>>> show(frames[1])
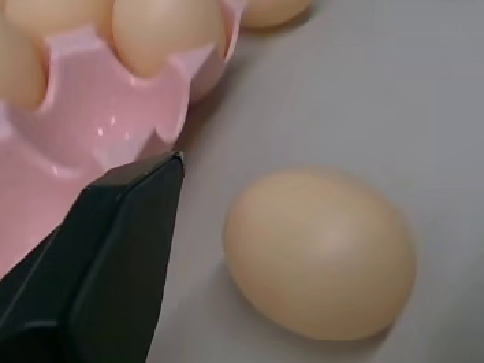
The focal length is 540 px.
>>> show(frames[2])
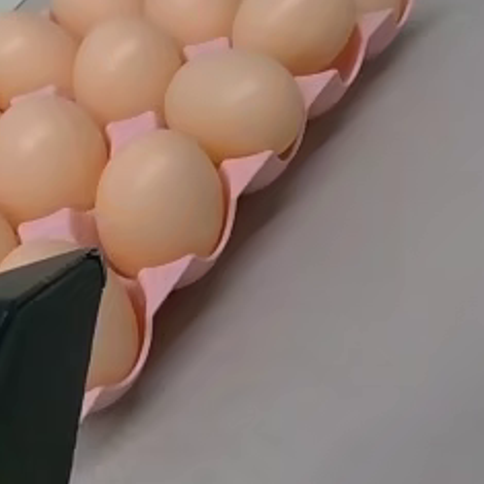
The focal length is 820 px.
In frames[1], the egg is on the right.
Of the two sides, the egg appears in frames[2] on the left.
